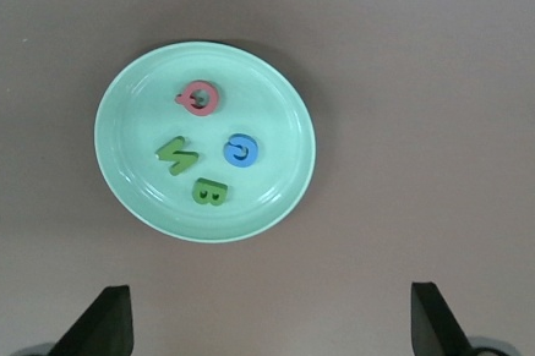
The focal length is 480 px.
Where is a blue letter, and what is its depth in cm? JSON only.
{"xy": [240, 151], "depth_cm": 44.5}
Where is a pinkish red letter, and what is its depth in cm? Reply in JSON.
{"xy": [198, 97], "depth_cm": 43.2}
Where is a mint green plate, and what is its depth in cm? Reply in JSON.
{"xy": [129, 171], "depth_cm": 44.9}
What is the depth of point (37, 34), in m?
0.414
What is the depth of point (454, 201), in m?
0.474
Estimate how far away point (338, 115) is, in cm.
44.2
